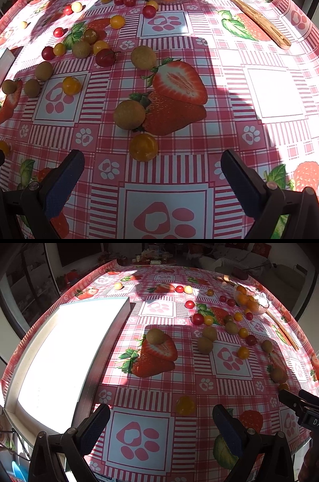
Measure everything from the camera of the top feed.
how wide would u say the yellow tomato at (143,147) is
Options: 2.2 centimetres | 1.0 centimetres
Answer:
2.2 centimetres
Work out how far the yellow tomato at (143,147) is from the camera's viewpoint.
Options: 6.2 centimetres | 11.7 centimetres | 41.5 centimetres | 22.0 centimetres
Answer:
11.7 centimetres
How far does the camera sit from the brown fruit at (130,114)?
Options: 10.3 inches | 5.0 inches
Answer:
5.0 inches
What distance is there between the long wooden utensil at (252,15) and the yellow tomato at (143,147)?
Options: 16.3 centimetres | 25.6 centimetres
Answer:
25.6 centimetres
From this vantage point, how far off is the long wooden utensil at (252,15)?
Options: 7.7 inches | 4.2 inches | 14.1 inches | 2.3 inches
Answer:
7.7 inches
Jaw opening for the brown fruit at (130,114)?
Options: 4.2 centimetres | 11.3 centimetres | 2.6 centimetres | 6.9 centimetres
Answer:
2.6 centimetres
